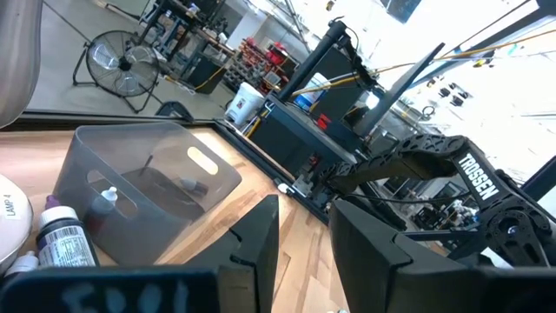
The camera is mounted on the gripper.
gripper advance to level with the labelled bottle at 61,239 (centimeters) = 8.0
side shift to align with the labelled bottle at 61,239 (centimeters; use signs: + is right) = -17.6
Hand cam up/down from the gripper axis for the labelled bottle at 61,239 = down
